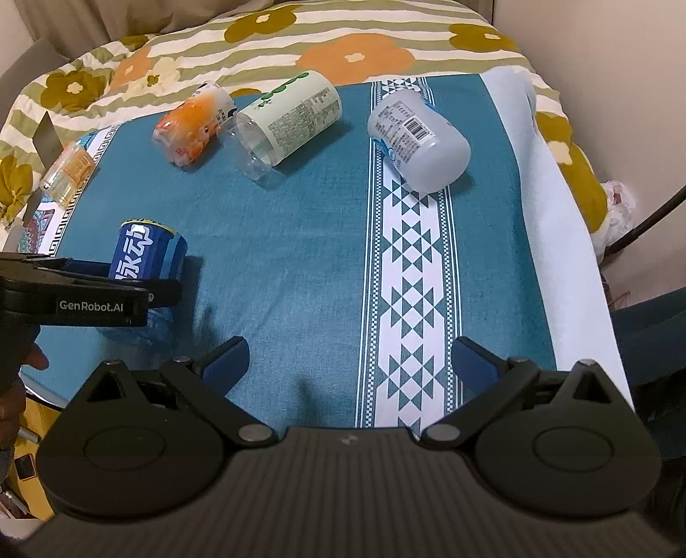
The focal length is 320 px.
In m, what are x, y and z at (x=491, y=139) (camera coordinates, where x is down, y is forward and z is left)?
(-0.130, 0.283, -0.147)

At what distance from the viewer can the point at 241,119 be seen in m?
0.248

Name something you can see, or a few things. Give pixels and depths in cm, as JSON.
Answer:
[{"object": "blue cup", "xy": [146, 266], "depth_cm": 19.3}]

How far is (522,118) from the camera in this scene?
25.1 cm

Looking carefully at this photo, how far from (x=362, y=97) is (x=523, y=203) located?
0.215 meters

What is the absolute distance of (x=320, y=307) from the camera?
0.228m

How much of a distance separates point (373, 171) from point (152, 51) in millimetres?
1227

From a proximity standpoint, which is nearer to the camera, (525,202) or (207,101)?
(525,202)

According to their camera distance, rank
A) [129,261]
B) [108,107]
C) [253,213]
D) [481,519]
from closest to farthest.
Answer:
[481,519] → [129,261] → [253,213] → [108,107]

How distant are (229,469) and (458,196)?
0.260m

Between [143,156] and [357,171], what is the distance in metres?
0.280

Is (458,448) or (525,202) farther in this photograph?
(525,202)

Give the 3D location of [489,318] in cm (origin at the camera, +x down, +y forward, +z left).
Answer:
(3.7, 21.0, -10.1)

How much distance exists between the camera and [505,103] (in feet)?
0.954

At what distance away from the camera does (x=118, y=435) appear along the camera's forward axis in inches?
1.81

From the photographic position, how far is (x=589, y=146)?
61.5 centimetres

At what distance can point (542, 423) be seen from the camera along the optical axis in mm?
52

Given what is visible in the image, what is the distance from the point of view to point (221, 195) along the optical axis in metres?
0.282
